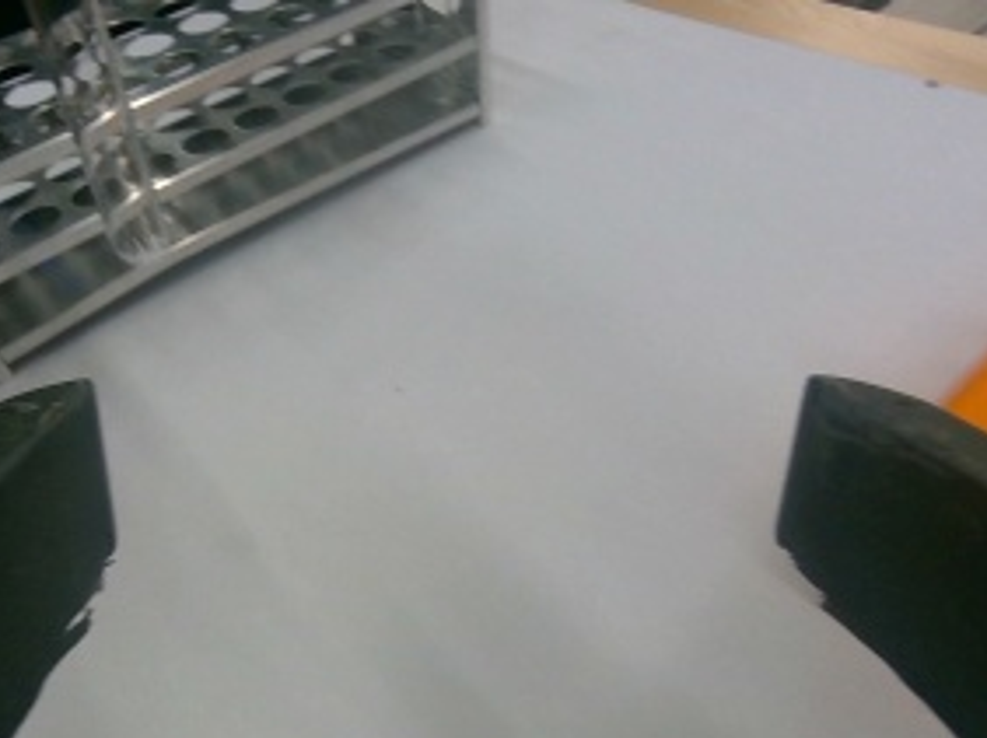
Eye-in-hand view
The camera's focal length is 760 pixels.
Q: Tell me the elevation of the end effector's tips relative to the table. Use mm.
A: 89
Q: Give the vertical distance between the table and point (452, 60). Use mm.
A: 33
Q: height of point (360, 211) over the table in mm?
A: 0
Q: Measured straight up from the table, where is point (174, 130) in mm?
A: 46
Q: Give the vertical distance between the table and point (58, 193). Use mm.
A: 44
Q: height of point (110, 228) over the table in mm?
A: 34
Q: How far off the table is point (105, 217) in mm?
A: 40
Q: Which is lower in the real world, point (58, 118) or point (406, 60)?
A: point (406, 60)
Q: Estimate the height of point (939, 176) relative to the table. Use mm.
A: 0
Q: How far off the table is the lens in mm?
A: 180
